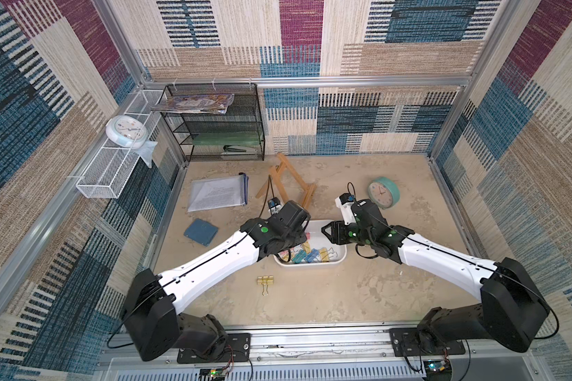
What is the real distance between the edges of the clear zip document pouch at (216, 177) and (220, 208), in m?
0.168
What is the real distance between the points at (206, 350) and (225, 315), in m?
0.186
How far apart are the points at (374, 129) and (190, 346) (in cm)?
101.8
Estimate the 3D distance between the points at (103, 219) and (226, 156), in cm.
48.3
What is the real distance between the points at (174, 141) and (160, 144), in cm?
13.3
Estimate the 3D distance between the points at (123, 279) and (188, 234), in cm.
23.4
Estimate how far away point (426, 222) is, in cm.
100.7
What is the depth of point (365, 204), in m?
0.677
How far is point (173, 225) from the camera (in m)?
1.003
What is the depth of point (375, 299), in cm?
83.4
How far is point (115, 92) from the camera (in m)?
0.829
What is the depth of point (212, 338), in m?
0.619
